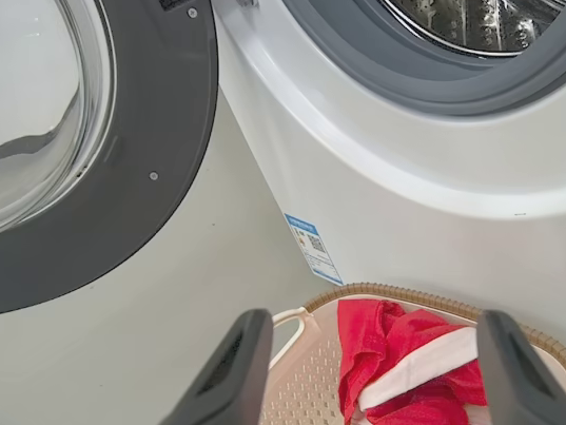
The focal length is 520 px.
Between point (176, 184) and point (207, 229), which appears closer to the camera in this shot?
point (176, 184)

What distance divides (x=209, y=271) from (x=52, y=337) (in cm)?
30.1

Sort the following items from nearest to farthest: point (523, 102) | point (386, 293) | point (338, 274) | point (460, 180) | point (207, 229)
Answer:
point (523, 102)
point (460, 180)
point (386, 293)
point (338, 274)
point (207, 229)

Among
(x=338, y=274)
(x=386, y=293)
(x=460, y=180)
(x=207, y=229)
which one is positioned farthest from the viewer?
(x=207, y=229)

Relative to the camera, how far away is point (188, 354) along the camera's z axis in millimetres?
754

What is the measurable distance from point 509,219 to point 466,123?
8.1cm

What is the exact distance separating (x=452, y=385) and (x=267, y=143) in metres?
0.342

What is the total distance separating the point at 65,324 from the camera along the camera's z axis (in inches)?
37.81

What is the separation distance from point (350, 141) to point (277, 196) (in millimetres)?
209

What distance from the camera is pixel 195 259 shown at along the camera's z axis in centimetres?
94.1

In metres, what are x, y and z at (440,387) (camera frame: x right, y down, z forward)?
(0.135, 0.151, 0.423)

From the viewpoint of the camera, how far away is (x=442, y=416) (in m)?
0.399

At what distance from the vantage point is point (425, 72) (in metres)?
0.409

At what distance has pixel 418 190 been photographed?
45.5 centimetres

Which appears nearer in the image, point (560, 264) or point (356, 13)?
point (560, 264)

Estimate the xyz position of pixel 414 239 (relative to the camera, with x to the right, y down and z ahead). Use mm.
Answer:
(131, 28, 500)

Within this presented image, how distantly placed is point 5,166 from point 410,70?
34.6cm

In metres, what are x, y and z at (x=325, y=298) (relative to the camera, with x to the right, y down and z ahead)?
(0.044, 0.089, 0.525)

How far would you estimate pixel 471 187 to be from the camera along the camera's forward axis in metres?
0.415

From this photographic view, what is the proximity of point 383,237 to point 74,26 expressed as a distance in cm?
33.8

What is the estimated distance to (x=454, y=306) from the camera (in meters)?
0.457

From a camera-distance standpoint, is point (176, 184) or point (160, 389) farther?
point (160, 389)

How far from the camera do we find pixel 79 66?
0.452 m
